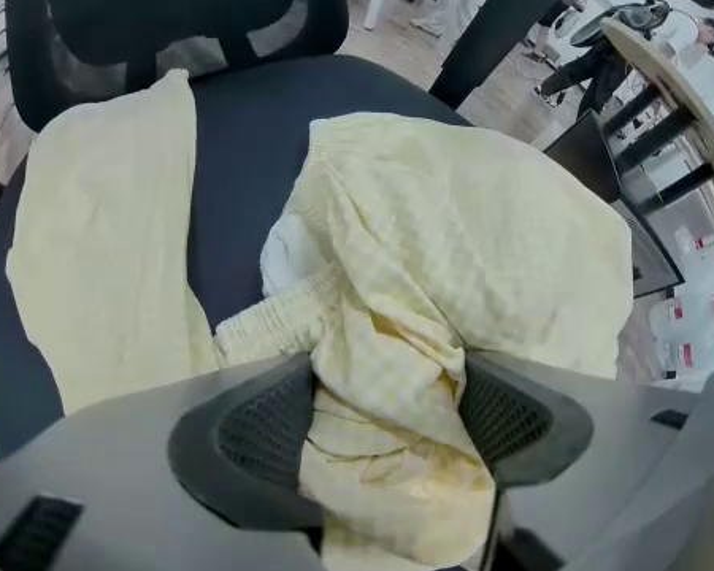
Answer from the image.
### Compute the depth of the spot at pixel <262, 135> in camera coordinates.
I'd say 0.191 metres.

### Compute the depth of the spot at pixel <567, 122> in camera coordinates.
I'd say 1.483 metres.

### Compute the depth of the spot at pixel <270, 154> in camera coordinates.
I'd say 0.187 metres.

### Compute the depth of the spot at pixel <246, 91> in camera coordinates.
I'd say 0.208 metres.

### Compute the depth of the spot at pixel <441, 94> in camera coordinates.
I'd say 0.247 metres.

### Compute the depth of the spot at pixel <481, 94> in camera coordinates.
I'd say 1.203 metres.

